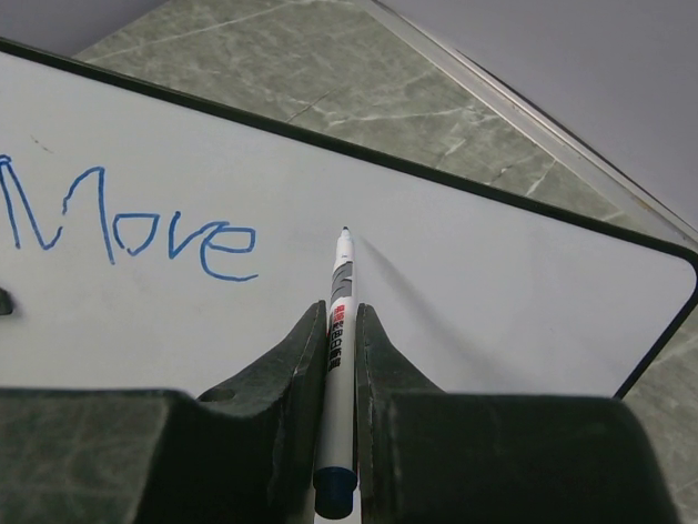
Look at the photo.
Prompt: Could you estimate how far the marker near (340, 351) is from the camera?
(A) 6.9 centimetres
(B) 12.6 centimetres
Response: B

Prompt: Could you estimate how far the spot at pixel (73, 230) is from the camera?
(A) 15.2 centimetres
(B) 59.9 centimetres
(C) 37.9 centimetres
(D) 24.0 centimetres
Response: D

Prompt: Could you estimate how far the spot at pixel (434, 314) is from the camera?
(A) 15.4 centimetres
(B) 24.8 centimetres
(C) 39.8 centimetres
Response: B

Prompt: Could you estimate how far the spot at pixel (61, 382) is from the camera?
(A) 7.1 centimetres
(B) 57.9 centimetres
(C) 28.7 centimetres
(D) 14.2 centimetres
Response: C

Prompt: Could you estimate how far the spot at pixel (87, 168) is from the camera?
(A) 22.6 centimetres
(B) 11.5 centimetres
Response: A

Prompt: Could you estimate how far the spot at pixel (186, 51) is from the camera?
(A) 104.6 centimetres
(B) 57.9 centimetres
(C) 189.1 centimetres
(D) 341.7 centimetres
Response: B

